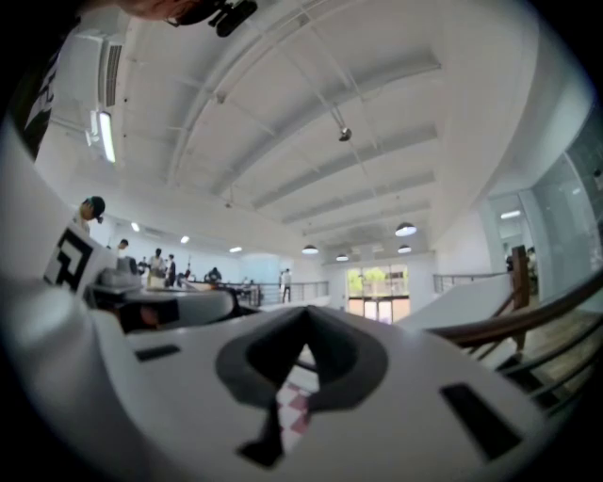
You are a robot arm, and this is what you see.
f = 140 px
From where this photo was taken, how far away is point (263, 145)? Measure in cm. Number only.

245

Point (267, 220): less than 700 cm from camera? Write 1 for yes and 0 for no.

1

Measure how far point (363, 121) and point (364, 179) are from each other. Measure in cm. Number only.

162

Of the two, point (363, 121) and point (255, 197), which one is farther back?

point (255, 197)

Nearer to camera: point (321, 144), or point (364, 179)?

point (321, 144)

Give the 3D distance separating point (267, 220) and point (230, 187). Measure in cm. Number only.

182

